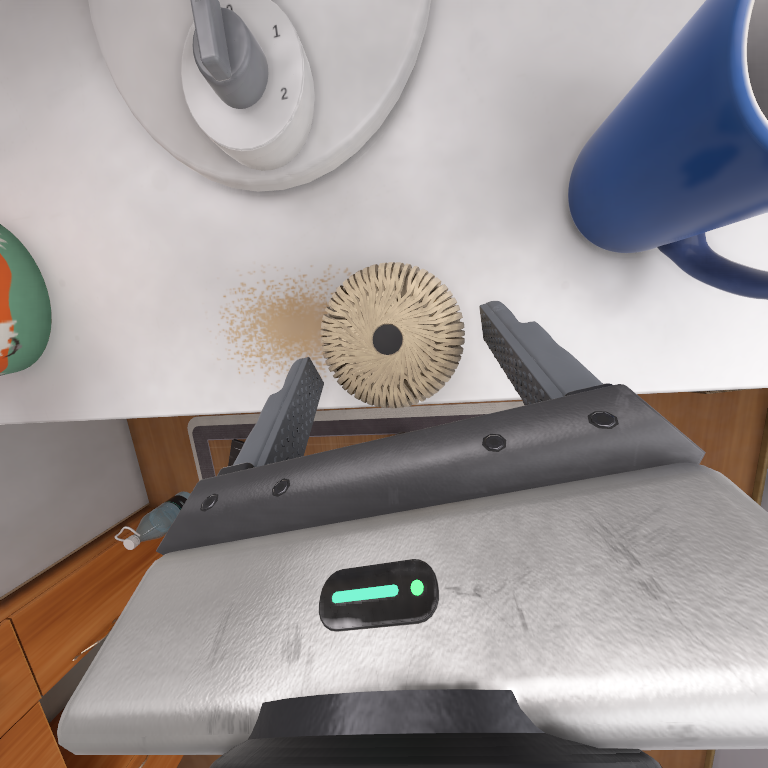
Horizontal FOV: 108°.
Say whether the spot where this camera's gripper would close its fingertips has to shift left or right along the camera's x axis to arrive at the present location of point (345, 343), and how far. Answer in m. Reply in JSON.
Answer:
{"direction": "left", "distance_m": 0.024}

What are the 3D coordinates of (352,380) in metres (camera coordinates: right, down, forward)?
(-0.015, -0.002, 0.134)

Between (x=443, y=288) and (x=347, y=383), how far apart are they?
6.3cm

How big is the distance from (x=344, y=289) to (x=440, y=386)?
0.066m

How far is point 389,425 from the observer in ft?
3.387

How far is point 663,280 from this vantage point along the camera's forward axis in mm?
169

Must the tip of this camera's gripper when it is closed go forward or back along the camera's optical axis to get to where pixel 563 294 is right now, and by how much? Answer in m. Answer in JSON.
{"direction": "forward", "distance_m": 0.026}

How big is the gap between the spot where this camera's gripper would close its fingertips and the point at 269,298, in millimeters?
113

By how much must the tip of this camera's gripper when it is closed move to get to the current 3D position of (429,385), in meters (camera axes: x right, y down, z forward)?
(0.016, 0.021, -0.022)

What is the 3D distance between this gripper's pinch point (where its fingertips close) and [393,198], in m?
0.105

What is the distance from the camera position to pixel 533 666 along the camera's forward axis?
0.105 ft

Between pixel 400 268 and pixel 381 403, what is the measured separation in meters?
0.063

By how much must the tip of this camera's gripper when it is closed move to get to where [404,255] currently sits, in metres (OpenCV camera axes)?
(0.008, -0.066, 0.034)

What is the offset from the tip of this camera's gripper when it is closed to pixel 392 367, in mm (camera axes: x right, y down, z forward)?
(-2, 12, -22)

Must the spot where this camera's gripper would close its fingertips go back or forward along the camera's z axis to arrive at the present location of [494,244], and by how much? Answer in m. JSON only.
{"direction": "forward", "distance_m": 0.026}

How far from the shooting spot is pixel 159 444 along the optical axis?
119.5 centimetres

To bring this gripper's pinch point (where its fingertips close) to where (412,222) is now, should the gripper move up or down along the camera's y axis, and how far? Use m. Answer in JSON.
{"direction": "up", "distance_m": 0.086}

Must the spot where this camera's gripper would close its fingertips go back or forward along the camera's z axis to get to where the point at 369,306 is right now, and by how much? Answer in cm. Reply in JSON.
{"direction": "back", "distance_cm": 2.6}

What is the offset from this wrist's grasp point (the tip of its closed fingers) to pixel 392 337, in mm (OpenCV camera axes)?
(-2, -1, -24)

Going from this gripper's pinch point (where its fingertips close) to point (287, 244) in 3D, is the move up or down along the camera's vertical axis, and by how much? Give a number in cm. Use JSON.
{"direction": "up", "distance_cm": 7.8}
